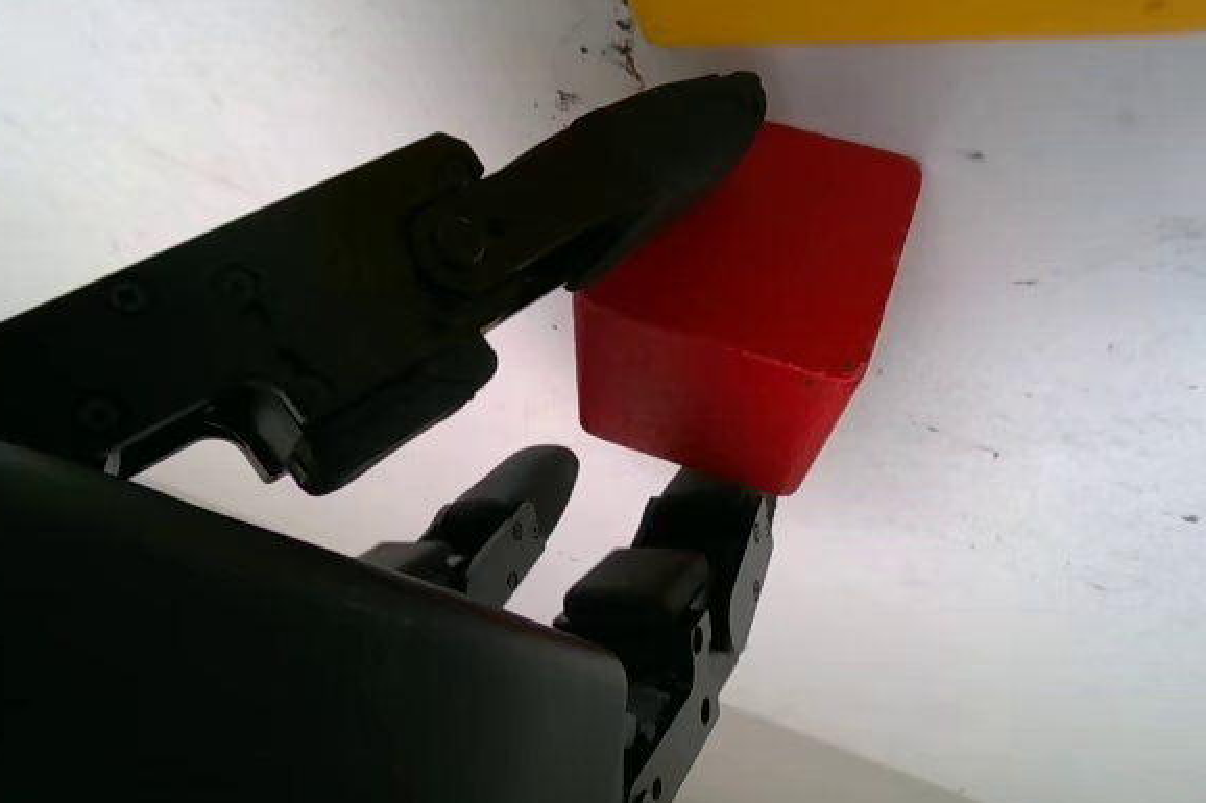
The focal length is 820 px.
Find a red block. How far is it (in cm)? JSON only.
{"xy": [756, 303], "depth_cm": 12.2}
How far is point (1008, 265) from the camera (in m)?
0.15
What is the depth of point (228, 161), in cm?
22.4
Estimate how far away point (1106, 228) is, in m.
0.14
